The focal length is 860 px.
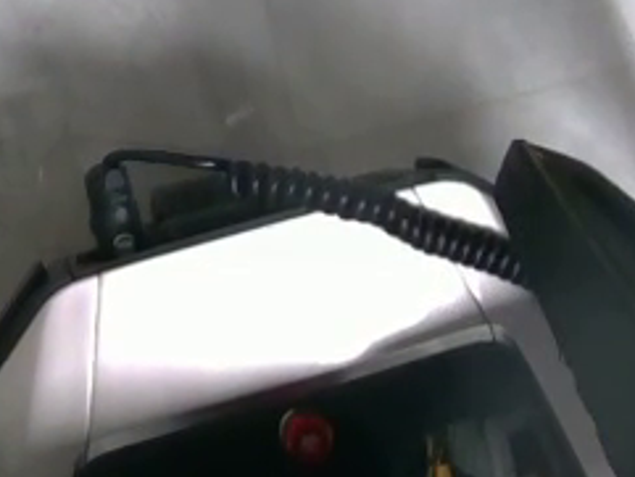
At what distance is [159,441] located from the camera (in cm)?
46.6

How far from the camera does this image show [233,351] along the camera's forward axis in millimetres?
470

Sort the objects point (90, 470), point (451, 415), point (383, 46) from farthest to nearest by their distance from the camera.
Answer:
point (383, 46)
point (451, 415)
point (90, 470)

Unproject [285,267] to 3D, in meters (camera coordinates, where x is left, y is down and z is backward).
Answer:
(0.019, 0.015, -0.464)

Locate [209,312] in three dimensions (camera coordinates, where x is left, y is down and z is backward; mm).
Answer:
(59, 39, -460)

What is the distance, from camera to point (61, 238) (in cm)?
66.6

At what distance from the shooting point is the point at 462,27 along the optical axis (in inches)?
29.70

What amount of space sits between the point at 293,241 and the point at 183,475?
0.473 feet

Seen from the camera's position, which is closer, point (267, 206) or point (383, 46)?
point (267, 206)

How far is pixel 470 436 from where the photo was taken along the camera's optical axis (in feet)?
1.82

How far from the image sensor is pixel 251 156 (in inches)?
27.89

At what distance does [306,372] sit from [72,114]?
302 mm

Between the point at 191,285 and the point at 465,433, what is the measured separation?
203 mm

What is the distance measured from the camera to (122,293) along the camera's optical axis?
445 mm

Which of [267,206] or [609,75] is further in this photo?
[609,75]

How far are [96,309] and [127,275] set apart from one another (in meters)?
0.03

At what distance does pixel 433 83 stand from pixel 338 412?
1.145 ft

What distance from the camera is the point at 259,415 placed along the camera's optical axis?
1.582ft

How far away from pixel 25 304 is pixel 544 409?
12.02 inches

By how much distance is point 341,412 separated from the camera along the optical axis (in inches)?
19.75

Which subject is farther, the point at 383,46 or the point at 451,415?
the point at 383,46

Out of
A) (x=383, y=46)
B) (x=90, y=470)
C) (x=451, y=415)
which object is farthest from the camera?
(x=383, y=46)

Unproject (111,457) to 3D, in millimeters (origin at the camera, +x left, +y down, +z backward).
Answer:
(112, 120, -459)
